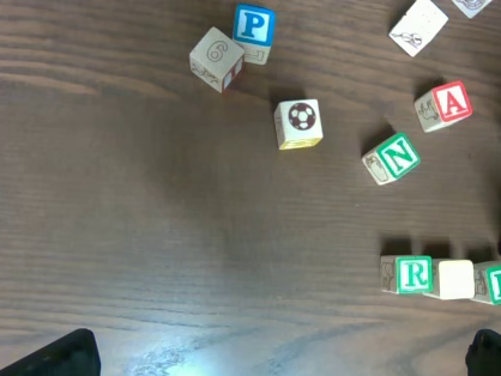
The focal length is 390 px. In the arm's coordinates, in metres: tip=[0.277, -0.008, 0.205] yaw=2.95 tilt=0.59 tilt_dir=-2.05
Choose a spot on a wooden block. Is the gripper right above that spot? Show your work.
Wooden block: at (217, 54)
Spot straight below the gripper: (227, 286)
Offset right in the image ≈ -0.013 m
Offset up in the image ≈ 0.173 m
Image right, in the arm's axes = (cos(yaw), sin(yaw)) = (cos(2.95), sin(2.95)) = (-0.982, 0.190)
Image up, in the arm's axes = (-sin(yaw), cos(yaw)) = (-0.190, -0.982)
Move = offset right * image right + offset up * image up = -0.013 * (-0.982, 0.190) + 0.173 * (-0.190, -0.982) = (-0.020, -0.172) m
Goal = tip + move = (0.277, -0.008) + (-0.020, -0.172) = (0.257, -0.180) m
Length of the move = sqrt((-0.020)^2 + (-0.172)^2) = 0.173 m
Lined up (within 0.02 m)? 0.173 >= 0.02, so no
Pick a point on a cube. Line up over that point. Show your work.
Cube: at (392, 159)
Spot straight below the gripper: (227, 286)
Offset right in the image ≈ 0.124 m
Offset up in the image ≈ 0.099 m
Image right, in the arm's axes = (cos(yaw), sin(yaw)) = (cos(2.95), sin(2.95)) = (-0.982, 0.190)
Image up, in the arm's axes = (-sin(yaw), cos(yaw)) = (-0.190, -0.982)
Move = offset right * image right + offset up * image up = 0.124 * (-0.982, 0.190) + 0.099 * (-0.190, -0.982) = (-0.141, -0.074) m
Goal = tip + move = (0.277, -0.008) + (-0.141, -0.074) = (0.136, -0.082) m
Length of the move = sqrt((-0.141)^2 + (-0.074)^2) = 0.159 m
Lined up before the move (within 0.02 m)? 0.159 >= 0.02, so no
